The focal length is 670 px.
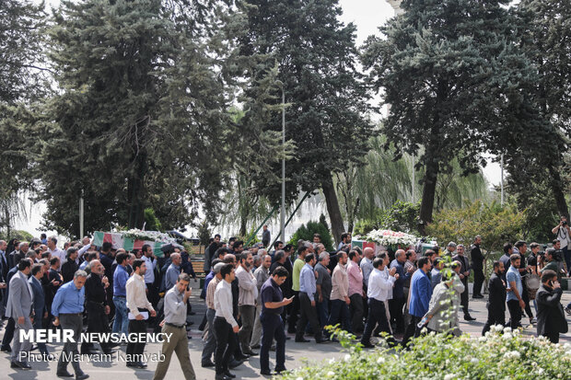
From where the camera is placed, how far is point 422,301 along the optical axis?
1163cm

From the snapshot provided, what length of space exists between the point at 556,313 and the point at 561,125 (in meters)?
22.8

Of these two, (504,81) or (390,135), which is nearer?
(504,81)

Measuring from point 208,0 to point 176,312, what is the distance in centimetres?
1957

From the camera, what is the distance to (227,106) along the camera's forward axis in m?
23.1

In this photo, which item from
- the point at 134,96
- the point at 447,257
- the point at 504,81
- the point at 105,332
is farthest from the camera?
the point at 504,81

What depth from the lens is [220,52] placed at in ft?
74.4

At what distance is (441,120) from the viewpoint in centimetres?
2798

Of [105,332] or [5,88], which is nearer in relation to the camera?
[105,332]

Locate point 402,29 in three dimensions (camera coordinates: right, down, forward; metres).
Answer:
(5.09, -6.95, 29.05)

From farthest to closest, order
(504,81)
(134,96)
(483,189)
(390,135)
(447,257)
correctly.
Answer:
1. (483,189)
2. (390,135)
3. (504,81)
4. (134,96)
5. (447,257)

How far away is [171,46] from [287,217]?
16372mm

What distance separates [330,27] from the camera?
104ft

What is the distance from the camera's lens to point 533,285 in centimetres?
1516

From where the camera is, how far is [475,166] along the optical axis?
30.9 m

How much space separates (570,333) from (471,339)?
8309 millimetres

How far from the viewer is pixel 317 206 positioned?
1746 inches

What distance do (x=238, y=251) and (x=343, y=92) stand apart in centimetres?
1695

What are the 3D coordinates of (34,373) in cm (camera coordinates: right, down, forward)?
(-409, 299, 1091)

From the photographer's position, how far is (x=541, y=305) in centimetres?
1073

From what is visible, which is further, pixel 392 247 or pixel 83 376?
pixel 392 247

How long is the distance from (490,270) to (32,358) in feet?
52.4

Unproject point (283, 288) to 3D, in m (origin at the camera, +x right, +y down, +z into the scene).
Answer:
(-0.05, 2.24, 15.24)
